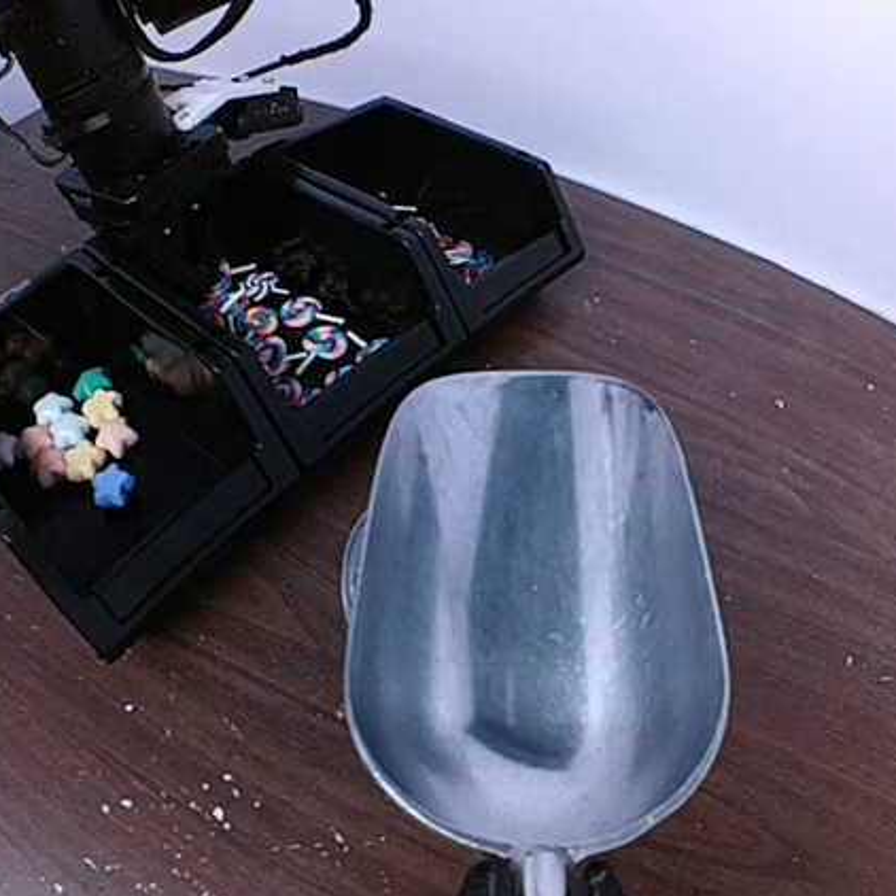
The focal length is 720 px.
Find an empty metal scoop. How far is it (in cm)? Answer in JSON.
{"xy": [540, 606], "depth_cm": 13.6}
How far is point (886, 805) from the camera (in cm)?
28.9
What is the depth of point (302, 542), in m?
0.326
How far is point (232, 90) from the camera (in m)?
0.331
